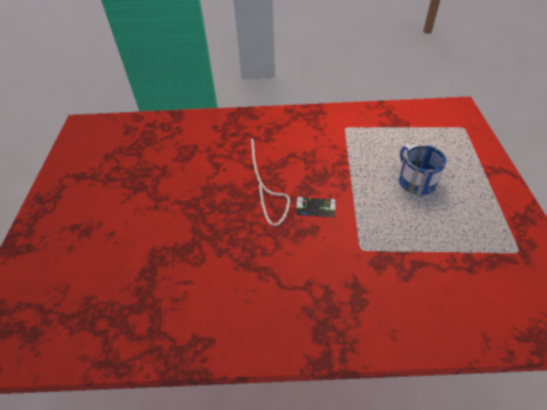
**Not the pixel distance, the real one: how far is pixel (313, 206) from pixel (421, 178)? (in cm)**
24 cm

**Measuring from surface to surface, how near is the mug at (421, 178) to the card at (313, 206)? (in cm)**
16 cm

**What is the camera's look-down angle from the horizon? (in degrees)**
49°

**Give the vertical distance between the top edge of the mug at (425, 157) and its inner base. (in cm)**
7 cm

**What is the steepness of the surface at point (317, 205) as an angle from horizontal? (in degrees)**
0°

